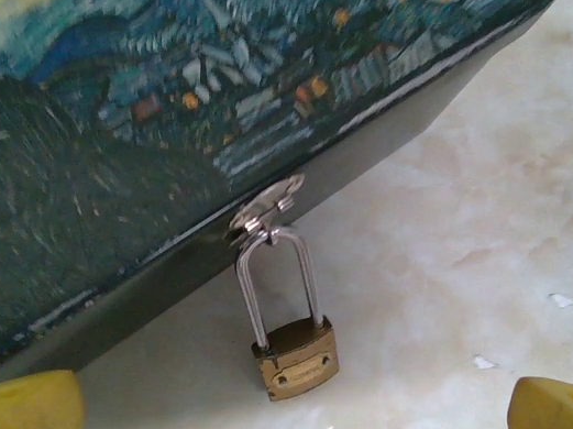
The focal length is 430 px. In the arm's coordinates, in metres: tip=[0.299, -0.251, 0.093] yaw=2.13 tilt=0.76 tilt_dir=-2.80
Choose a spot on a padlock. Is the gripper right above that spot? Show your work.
Padlock: at (297, 359)
Spot straight below the gripper: (253, 382)
Error right in the picture ≈ 0.013 m
Error up in the picture ≈ 0.010 m
Picture right, in the arm's axes = (cos(yaw), sin(yaw)) = (cos(2.13), sin(2.13)) = (-0.531, 0.848)
Picture up, in the arm's axes = (-sin(yaw), cos(yaw)) = (-0.848, -0.531)
Move = error right × picture right + error up × picture up = 0.013 × (-0.531, 0.848) + 0.010 × (-0.848, -0.531) = (-0.015, 0.006) m
Goal = tip + move = (0.299, -0.251) + (-0.015, 0.006) = (0.284, -0.245) m
Length of the move = √((-0.015)² + 0.006²) = 0.016 m
Lined up (within 0.02 m)? 0.016 < 0.02, so yes
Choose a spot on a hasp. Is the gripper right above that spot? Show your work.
Hasp: at (267, 205)
Spot straight below the gripper: (253, 382)
Error right in the picture ≈ -0.007 m, ignoring height (the point only appears right of the landing spot because of the viewpoint)
Error up in the picture ≈ 0.046 m
Picture right, in the arm's axes = (cos(yaw), sin(yaw)) = (cos(2.13), sin(2.13)) = (-0.531, 0.848)
Picture up, in the arm's axes = (-sin(yaw), cos(yaw)) = (-0.848, -0.531)
Move = error right × picture right + error up × picture up = -0.007 × (-0.531, 0.848) + 0.046 × (-0.848, -0.531) = (-0.035, -0.030) m
Goal = tip + move = (0.299, -0.251) + (-0.035, -0.030) = (0.264, -0.281) m
Length of the move = √((-0.035)² + (-0.030)²) = 0.046 m
Lined up (within 0.02 m)? 0.046 ≥ 0.02, so no
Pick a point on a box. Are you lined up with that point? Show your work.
Box: at (113, 136)
Spot straight below the gripper: (253, 382)
Error right in the picture ≈ -0.044 m
Error up in the picture ≈ 0.057 m
Picture right, in the arm's axes = (cos(yaw), sin(yaw)) = (cos(2.13), sin(2.13)) = (-0.531, 0.848)
Picture up, in the arm's axes = (-sin(yaw), cos(yaw)) = (-0.848, -0.531)
Move = error right × picture right + error up × picture up = -0.044 × (-0.531, 0.848) + 0.057 × (-0.848, -0.531) = (-0.025, -0.068) m
Goal = tip + move = (0.299, -0.251) + (-0.025, -0.068) = (0.274, -0.319) m
Length of the move = √((-0.025)² + (-0.068)²) = 0.072 m
Lined up (within 0.02 m)? 0.072 ≥ 0.02, so no
